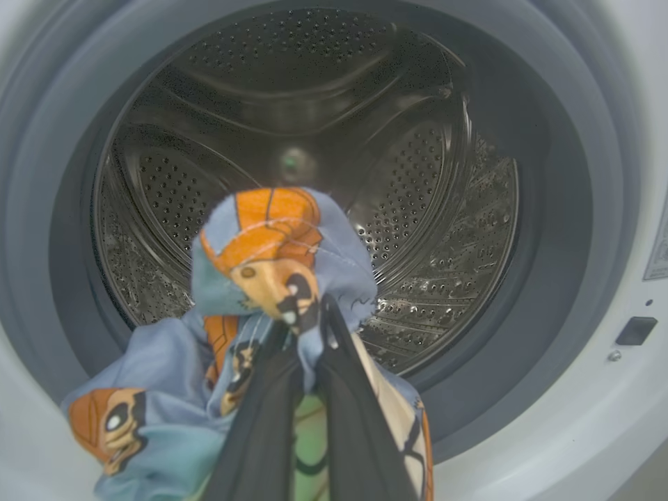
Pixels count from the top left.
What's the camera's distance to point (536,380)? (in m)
0.230 meters
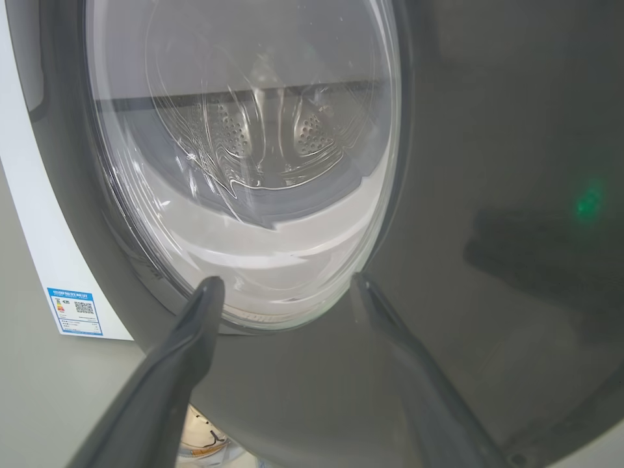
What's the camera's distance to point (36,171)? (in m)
0.350 meters
